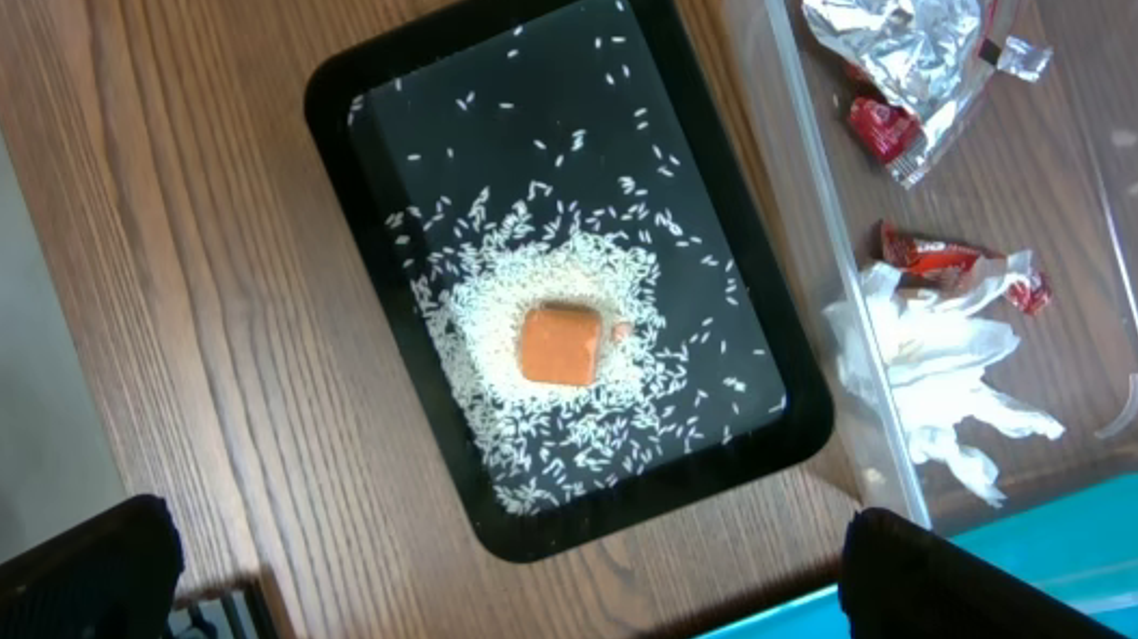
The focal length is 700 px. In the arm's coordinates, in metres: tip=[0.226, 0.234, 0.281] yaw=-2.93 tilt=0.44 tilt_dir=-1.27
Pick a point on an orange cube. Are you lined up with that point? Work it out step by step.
Orange cube: pixel (560, 337)
Where the gripper would land: (530, 342)
Offset right in the picture ~ 0.015 m
Offset up in the picture ~ 0.003 m
Picture right, in the arm's axes = (cos(yaw), sin(yaw)) = (cos(-2.93), sin(-2.93)) = (-0.978, -0.210)
Picture up, in the arm's axes = (-sin(yaw), cos(yaw)) = (0.210, -0.978)
Move = offset right * picture right + offset up * picture up = 0.015 * (-0.978, -0.210) + 0.003 * (0.210, -0.978) = (-0.014, -0.006) m
Target = tip + move = (0.226, 0.234) + (-0.014, -0.006) = (0.212, 0.228) m
Distance to move = sqrt((-0.014)**2 + (-0.006)**2) = 0.015 m
Lined up (within 0.02 m)? 0.015 < 0.02, so yes
